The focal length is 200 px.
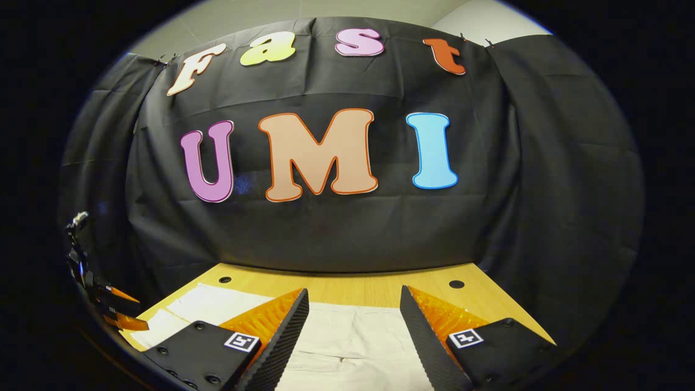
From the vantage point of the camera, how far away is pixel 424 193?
21.99 inches

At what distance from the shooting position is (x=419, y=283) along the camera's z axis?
50.1 centimetres

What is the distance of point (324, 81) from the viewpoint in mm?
511

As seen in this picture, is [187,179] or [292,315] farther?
[187,179]

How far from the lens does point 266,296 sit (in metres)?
0.451

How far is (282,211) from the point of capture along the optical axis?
1.817 ft

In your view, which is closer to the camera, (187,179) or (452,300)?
(452,300)

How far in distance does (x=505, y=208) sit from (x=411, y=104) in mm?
554

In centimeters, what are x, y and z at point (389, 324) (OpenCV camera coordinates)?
(9.2, 32.8, 34.3)

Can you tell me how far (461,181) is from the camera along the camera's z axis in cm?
56.3

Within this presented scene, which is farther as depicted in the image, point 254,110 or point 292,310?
point 254,110

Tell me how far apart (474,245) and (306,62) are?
935 millimetres

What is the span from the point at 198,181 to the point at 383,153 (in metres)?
0.612

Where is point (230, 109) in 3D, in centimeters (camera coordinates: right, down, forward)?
(-38.1, -32.4, 50.3)

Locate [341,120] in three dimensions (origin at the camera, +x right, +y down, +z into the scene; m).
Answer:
(-0.019, -0.241, 0.521)

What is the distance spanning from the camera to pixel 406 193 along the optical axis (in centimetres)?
55.8

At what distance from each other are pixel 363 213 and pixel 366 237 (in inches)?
3.34

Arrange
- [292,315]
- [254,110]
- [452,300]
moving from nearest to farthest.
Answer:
[292,315]
[452,300]
[254,110]

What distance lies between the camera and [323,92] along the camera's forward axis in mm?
513

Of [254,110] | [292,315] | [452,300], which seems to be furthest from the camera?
[254,110]

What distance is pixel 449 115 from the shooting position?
541 millimetres

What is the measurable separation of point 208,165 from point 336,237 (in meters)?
0.501

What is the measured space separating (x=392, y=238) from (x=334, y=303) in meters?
0.273
